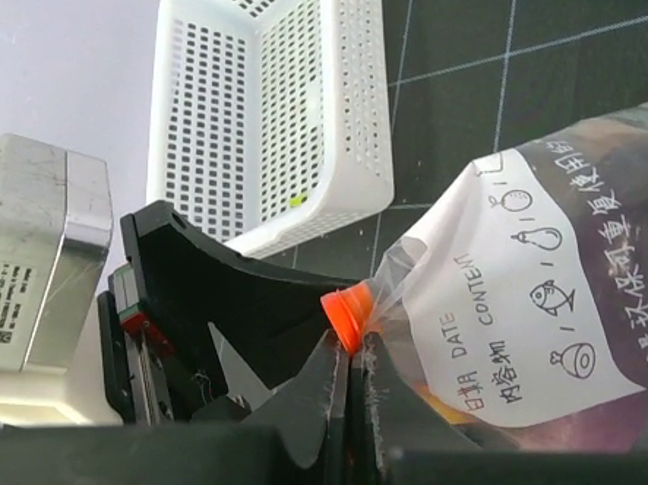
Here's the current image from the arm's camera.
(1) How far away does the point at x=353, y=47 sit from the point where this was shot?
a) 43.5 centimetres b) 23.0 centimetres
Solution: a
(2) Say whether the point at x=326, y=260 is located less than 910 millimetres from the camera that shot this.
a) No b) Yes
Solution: b
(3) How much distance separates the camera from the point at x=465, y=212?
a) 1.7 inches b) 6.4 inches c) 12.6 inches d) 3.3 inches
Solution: b
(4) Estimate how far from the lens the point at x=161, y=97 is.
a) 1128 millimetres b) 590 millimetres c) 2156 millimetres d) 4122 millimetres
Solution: b
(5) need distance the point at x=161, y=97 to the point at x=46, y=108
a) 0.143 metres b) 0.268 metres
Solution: b
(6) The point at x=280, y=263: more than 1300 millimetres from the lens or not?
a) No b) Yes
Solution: a
